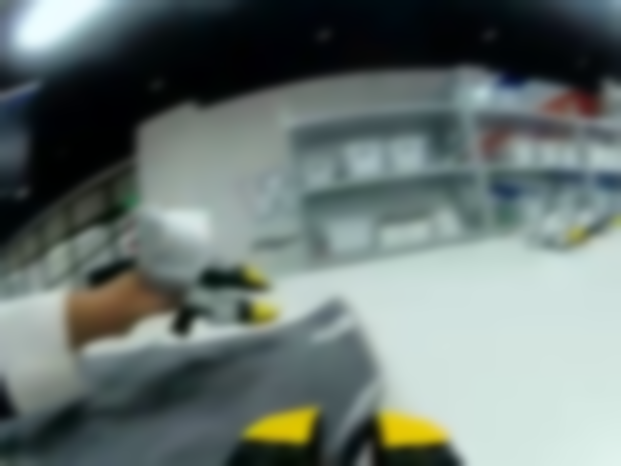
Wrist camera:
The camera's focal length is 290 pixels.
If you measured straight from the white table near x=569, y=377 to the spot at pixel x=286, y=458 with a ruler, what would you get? about 0.6 feet
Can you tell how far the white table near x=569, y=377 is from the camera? about 0.4 feet
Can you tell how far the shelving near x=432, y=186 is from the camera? about 9.0 feet
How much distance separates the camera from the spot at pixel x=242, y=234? about 9.4 feet
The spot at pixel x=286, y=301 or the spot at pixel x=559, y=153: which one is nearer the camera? the spot at pixel x=286, y=301
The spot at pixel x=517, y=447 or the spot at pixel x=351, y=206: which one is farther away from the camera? the spot at pixel x=351, y=206
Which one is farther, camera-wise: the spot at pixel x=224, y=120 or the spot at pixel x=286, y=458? the spot at pixel x=224, y=120
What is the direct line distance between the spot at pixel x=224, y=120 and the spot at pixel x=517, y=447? about 10.7 feet
